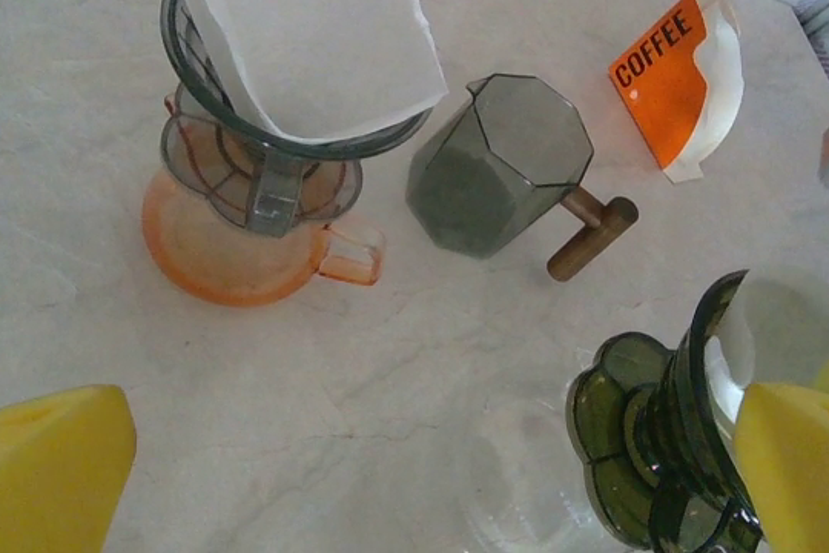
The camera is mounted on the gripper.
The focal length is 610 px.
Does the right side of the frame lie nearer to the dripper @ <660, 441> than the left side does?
Yes.
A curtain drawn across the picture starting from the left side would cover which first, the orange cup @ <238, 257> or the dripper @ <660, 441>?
The orange cup.
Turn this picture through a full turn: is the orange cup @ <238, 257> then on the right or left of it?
Left.
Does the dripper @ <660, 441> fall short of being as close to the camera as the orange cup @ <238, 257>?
No.
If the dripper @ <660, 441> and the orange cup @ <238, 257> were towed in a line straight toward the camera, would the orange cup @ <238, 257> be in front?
No.
